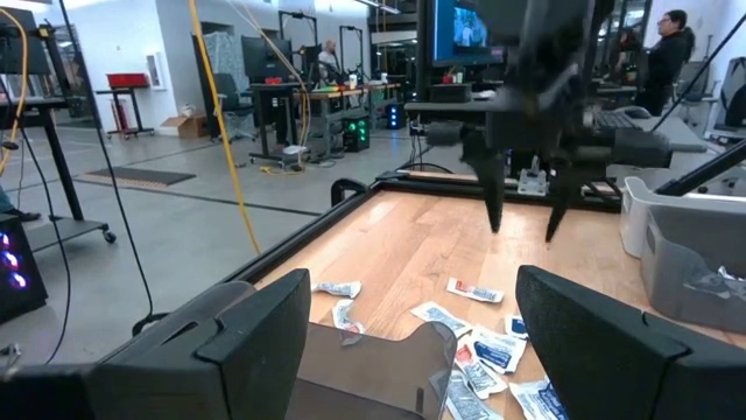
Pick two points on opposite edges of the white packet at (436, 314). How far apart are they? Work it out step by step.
Physical size ≈ 5.7 cm
Opposite edges: (419, 306), (467, 330)
Size in pixels = sqrt((467 - 419)^2 + (330 - 306)^2) = 54 px
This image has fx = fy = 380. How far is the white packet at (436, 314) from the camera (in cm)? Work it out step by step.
Depth = focal length * physical size / size in pixels = 380 * 5.7 / 54 = 40.1 cm
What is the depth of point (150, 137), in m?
5.782
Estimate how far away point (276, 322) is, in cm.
8.0
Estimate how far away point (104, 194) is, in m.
3.662
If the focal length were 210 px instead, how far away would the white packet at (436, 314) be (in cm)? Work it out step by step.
Depth = focal length * physical size / size in pixels = 210 * 5.7 / 54 = 22.2 cm
